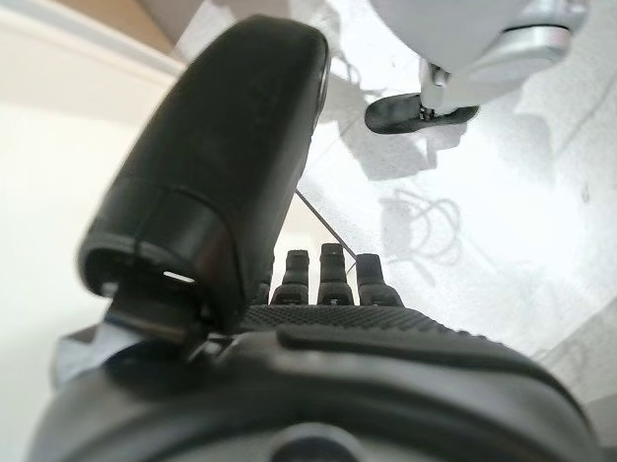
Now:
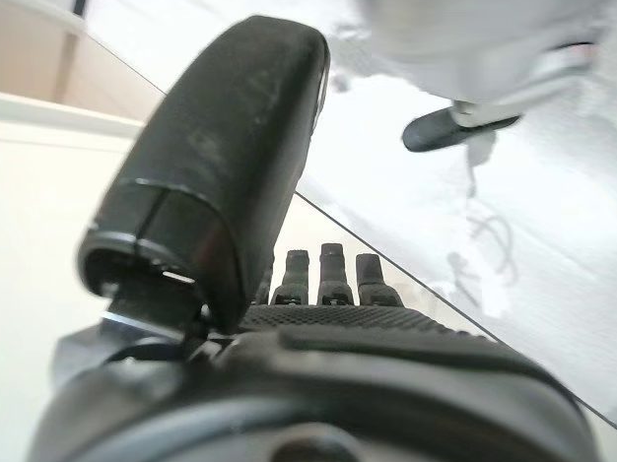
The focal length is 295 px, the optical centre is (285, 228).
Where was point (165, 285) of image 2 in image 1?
on the gripper
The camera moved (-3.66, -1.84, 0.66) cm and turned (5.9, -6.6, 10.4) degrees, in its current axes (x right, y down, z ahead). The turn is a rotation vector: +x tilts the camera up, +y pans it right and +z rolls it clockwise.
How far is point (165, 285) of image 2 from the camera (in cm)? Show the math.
Same point in image 1: it moves with the camera, so can't triangulate
Depth ≈ 5.6 cm
